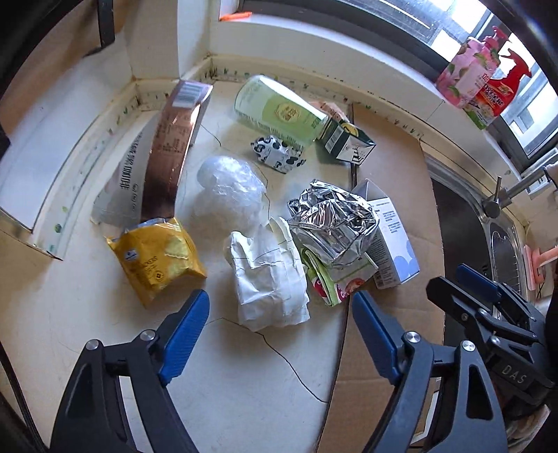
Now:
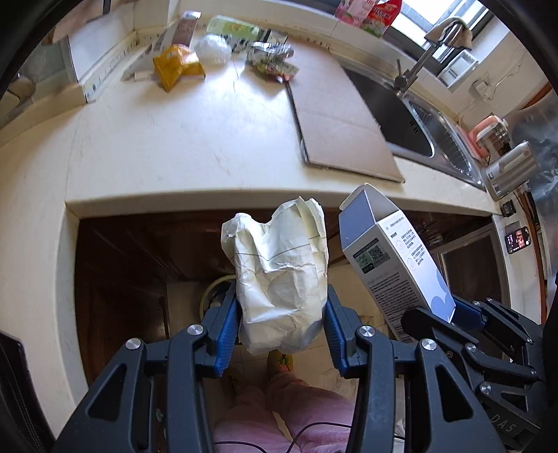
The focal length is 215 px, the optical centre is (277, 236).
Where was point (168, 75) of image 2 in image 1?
[139, 287]
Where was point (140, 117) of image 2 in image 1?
hidden
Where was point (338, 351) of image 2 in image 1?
on the gripper
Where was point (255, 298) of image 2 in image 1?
moved
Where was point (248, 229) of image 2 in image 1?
moved
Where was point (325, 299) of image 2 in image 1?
moved
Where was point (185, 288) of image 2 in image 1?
hidden
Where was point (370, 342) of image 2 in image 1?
on the gripper
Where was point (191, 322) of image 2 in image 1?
hidden
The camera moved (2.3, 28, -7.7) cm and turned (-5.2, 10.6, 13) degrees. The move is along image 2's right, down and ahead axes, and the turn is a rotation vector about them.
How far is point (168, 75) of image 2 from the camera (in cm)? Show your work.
Same point in image 1: (139, 287)
Lens distortion: too large to triangulate
Depth by eye ≈ 20.7 cm
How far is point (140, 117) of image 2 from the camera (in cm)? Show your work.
Same point in image 1: hidden, so can't triangulate
Depth by eye ≈ 20.0 cm
